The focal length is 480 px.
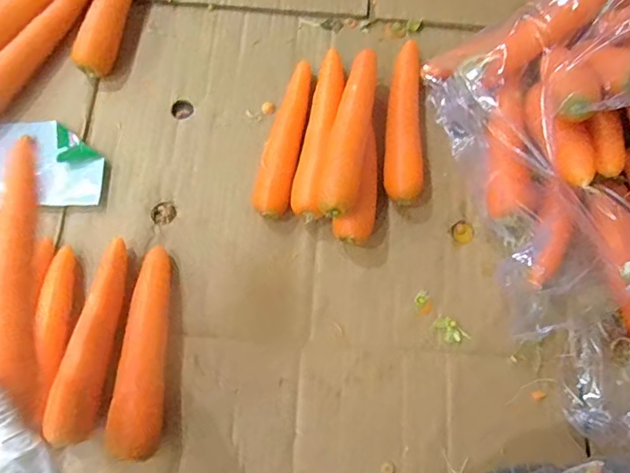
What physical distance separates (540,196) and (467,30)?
0.731ft

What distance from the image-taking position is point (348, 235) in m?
0.44

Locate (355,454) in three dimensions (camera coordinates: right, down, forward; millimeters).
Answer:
(34, 186, 410)

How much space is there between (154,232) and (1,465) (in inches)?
9.73

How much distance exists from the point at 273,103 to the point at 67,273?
0.873ft

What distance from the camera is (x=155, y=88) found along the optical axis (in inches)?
20.55

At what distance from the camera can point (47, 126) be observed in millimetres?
498

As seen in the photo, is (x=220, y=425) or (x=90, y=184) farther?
(x=90, y=184)

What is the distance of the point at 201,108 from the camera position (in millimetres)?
516

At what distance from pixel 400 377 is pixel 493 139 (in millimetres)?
238

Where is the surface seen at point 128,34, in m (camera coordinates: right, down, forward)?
(-0.208, -0.225, 0.537)

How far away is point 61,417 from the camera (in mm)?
390

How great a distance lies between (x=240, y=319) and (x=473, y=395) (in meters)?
0.22

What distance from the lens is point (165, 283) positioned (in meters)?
0.45

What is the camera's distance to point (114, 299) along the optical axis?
439mm

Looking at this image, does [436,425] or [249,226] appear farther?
[249,226]

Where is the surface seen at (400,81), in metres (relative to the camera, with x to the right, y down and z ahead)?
(0.090, -0.163, 0.503)

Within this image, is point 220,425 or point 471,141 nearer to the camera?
point 220,425

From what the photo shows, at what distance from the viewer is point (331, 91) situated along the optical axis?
49.2 centimetres

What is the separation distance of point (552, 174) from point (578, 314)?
0.448 ft

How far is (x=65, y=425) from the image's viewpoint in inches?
15.34
